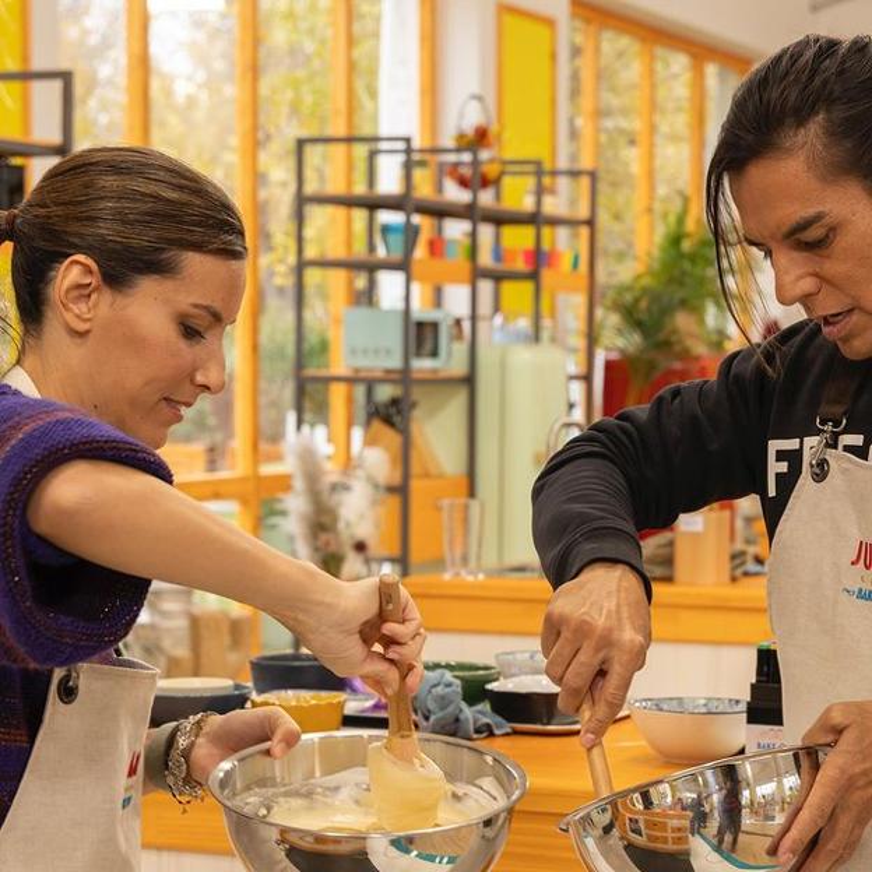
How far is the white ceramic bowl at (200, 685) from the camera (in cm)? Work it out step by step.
Edge pixels: (156, 686), (234, 686)
True size ≈ 13.1 cm
Apparent size = 234 − 156 = 78 px
Focal length ≈ 1630 px
Depth = focal length × true size / apparent size = 1630 × 13.1 / 78 = 273.8 cm
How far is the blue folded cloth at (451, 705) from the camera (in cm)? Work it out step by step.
Edge pixels: (413, 711), (510, 729)
True size ≈ 16.3 cm
Apparent size = √((510 − 413)² + (729 − 711)²) = 99 px
Depth = focal length × true size / apparent size = 1630 × 16.3 / 99 = 268.4 cm
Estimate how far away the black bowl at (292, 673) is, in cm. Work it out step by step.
Edge pixels: (251, 682), (345, 679)
True size ≈ 16.6 cm
Apparent size = √((345 − 251)² + (682 − 679)²) = 94 px
Depth = focal length × true size / apparent size = 1630 × 16.6 / 94 = 287.9 cm
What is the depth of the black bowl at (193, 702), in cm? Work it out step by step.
Edge pixels: (152, 705), (246, 704)
True size ≈ 15.0 cm
Apparent size = √((246 − 152)² + (705 − 704)²) = 94 px
Depth = focal length × true size / apparent size = 1630 × 15.0 / 94 = 260.1 cm
